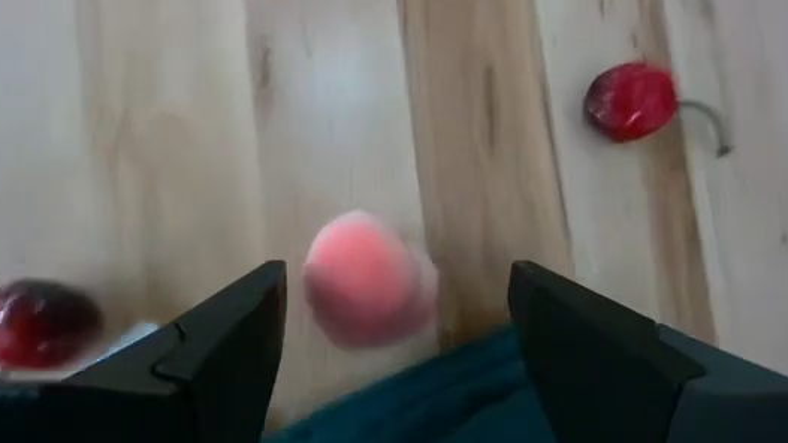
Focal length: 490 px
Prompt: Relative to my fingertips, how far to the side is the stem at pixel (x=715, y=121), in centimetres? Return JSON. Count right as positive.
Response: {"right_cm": 10.3}

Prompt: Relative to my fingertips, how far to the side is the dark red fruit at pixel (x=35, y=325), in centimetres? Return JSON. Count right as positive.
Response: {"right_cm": -8.2}

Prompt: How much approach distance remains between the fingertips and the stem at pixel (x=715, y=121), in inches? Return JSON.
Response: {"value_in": 2.3}

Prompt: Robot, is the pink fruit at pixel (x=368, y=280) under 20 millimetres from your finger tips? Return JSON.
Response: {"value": true}

